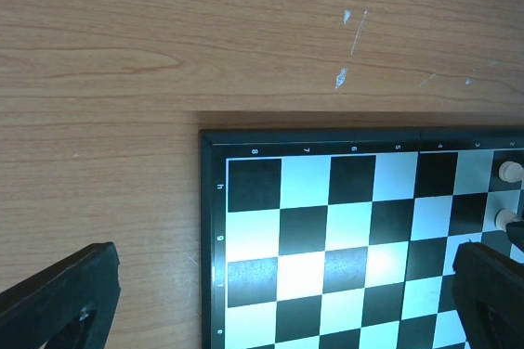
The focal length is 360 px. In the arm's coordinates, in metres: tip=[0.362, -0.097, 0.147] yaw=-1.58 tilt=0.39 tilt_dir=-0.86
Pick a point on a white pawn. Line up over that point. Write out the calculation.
White pawn: at (513, 172)
Where the gripper would land: (223, 160)
Offset right in the picture ≈ 0.205 m
Offset up in the picture ≈ -0.021 m
Picture right, in the arm's axes = (cos(yaw), sin(yaw)) = (cos(-1.58), sin(-1.58)) = (-0.009, -1.000)
Picture up, in the arm's axes = (-sin(yaw), cos(yaw)) = (1.000, -0.009)
Move = offset right × picture right + offset up × picture up = 0.205 × (-0.009, -1.000) + (-0.021) × (1.000, -0.009) = (-0.023, -0.205) m
Goal = tip + move = (0.362, -0.097) + (-0.023, -0.205) = (0.339, -0.302) m
Length of the move = √((-0.023)² + (-0.205)²) = 0.206 m
Already lined up (within 0.02 m)? 0.206 ≥ 0.02, so no
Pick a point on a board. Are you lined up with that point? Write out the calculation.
Board: at (335, 229)
Where the gripper would land: (223, 160)
Offset right in the picture ≈ 0.070 m
Offset up in the picture ≈ -0.051 m
Picture right, in the arm's axes = (cos(yaw), sin(yaw)) = (cos(-1.58), sin(-1.58)) = (-0.009, -1.000)
Picture up, in the arm's axes = (-sin(yaw), cos(yaw)) = (1.000, -0.009)
Move = offset right × picture right + offset up × picture up = 0.070 × (-0.009, -1.000) + (-0.051) × (1.000, -0.009) = (-0.052, -0.070) m
Goal = tip + move = (0.362, -0.097) + (-0.052, -0.070) = (0.310, -0.167) m
Length of the move = √((-0.052)² + (-0.070)²) = 0.087 m
Lined up (within 0.02 m)? 0.087 ≥ 0.02, so no
